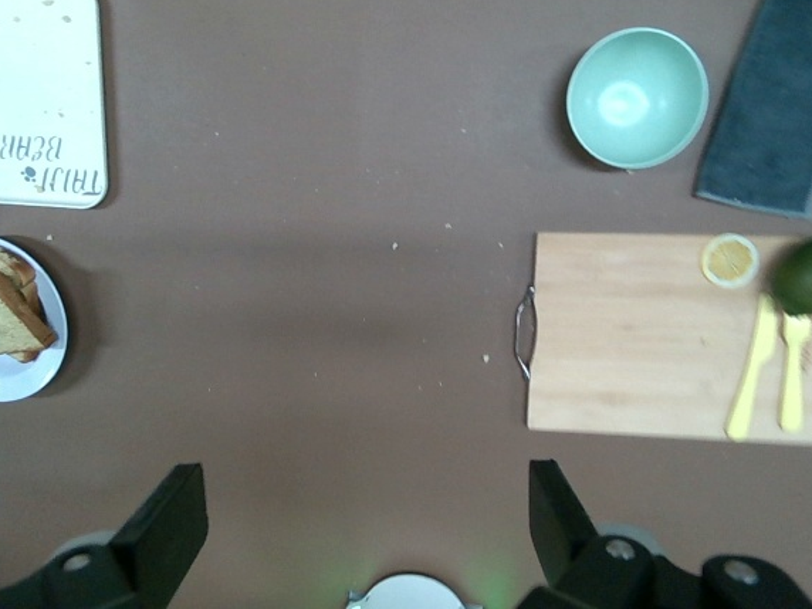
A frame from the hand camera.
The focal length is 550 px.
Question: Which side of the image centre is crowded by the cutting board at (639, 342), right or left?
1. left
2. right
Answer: 2. right

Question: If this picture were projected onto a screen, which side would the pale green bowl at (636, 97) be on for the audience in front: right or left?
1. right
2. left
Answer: 1. right

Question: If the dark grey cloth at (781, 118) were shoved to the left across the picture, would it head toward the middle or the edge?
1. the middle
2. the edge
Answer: 1. the middle

